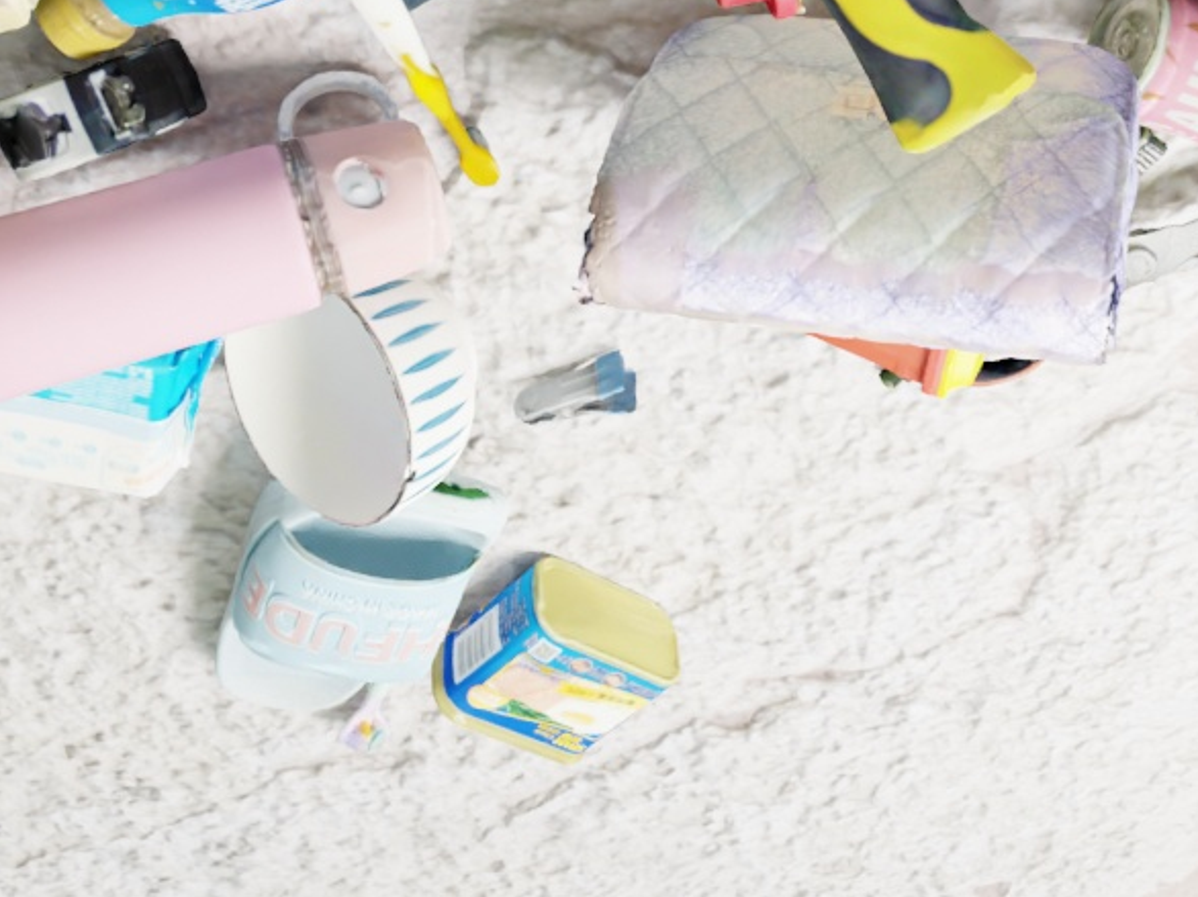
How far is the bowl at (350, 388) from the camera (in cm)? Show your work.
Edges: (249, 438), (475, 350)
Actual span across the view ≈ 10.2 cm
Span in the image = √((475 - 249)² + (438 - 350)²) = 243 px
Focal length ≈ 1880 px
Depth = focal length · actual span / span in the image = 1880 · 10.2 / 243 = 78.9 cm
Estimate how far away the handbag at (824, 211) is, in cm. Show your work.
Edges: (608, 143), (1132, 215)
Actual span across the view ≈ 19.5 cm
Span in the image = √((1132 - 608)² + (215 - 143)²) = 529 px
Depth = focal length · actual span / span in the image = 1880 · 19.5 / 529 = 69.3 cm
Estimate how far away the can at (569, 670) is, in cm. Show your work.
Edges: (476, 731), (639, 593)
Actual span across the view ≈ 11.1 cm
Span in the image = √((639 - 476)² + (731 - 593)²) = 214 px
Depth = focal length · actual span / span in the image = 1880 · 11.1 / 214 = 97.5 cm
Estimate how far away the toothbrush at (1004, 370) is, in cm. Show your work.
Edges: (880, 379), (1168, 149)
Actual span across the view ≈ 16.6 cm
Span in the image = √((1168 - 880)² + (379 - 149)²) = 369 px
Depth = focal length · actual span / span in the image = 1880 · 16.6 / 369 = 84.6 cm
